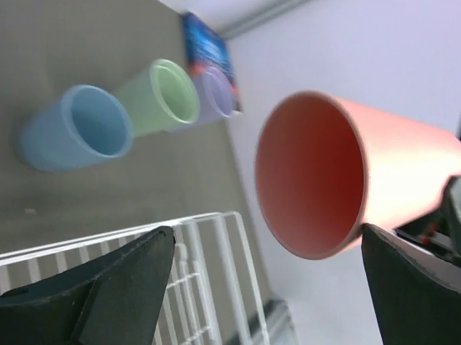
**Question:** To approach the blue cup seen at (x=86, y=129), should a gripper at the image's centre head left or right in the picture?
Options: left | right
**Answer:** left

**Question:** Turning the image 90 degrees clockwise, in which half would the green cup seen at (x=160, y=100) land, bottom or top?
Options: bottom | top
**Answer:** top

**Question:** Moving leftward in the image from the green cup seen at (x=160, y=100), is the gripper heading away from or toward the blue cup seen at (x=86, y=129)?
Options: toward | away from
**Answer:** toward

